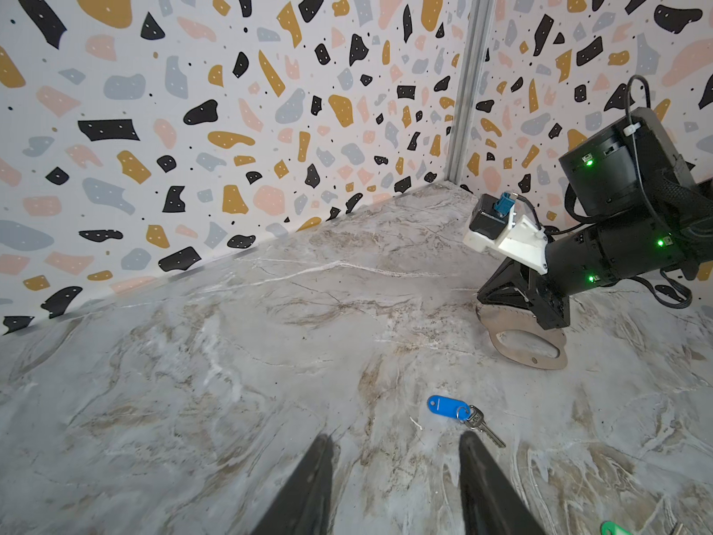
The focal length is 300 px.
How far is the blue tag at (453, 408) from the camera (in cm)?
34.0
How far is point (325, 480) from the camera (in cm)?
8.2
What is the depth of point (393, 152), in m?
0.688
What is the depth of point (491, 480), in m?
0.072
